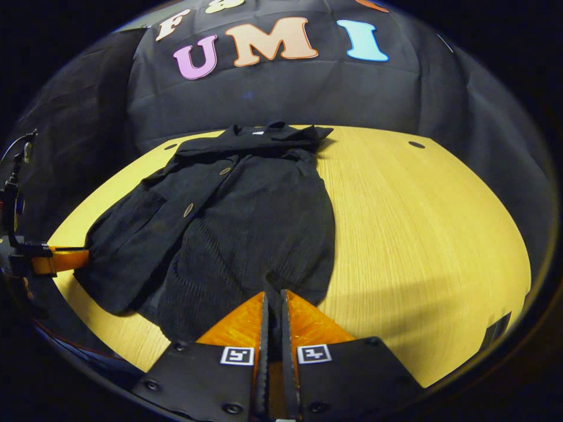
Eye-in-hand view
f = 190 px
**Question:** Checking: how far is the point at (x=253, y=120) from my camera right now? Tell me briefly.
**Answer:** Approximately 0.755 m.

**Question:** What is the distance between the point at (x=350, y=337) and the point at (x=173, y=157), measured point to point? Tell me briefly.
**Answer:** Looks like 0.436 m.

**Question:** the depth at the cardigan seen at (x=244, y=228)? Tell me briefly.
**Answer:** Roughly 0.204 m.

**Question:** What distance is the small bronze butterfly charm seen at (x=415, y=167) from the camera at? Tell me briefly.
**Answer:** This photo doesn't show any small bronze butterfly charm.

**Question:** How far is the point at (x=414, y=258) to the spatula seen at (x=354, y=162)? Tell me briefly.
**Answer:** There isn't a spatula in this view.

